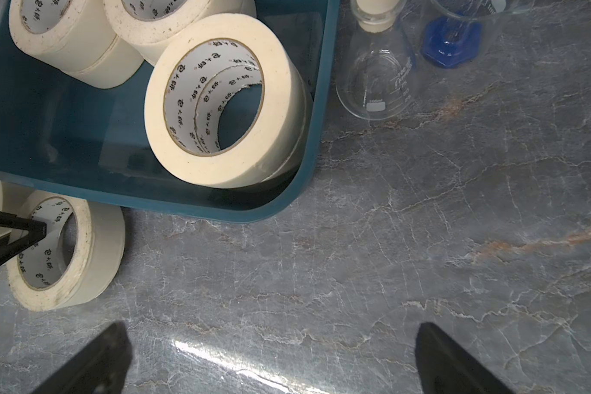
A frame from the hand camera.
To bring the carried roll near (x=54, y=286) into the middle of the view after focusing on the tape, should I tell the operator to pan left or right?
left
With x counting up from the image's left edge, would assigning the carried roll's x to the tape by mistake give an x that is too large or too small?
too small
